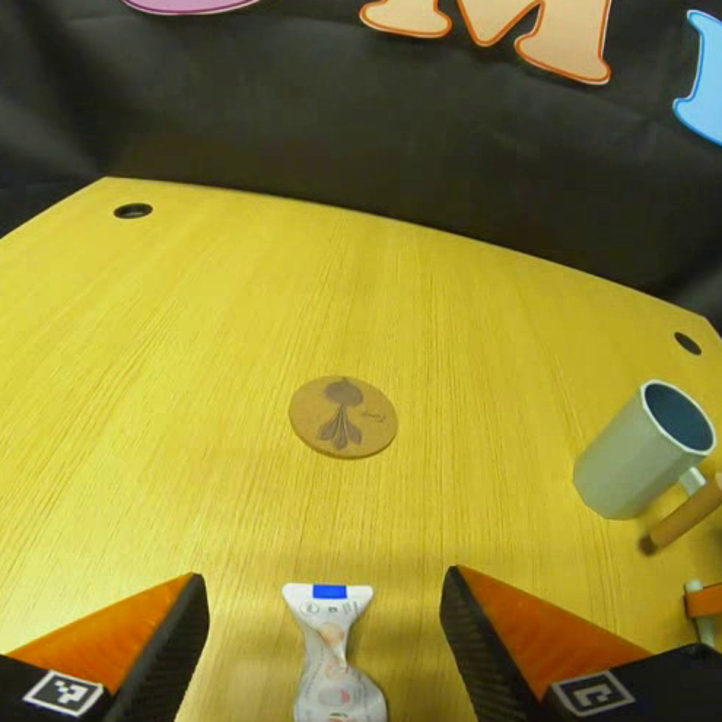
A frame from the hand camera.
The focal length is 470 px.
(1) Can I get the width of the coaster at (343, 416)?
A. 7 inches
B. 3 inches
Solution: B. 3 inches
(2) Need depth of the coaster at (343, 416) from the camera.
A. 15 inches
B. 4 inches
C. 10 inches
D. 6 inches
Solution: A. 15 inches
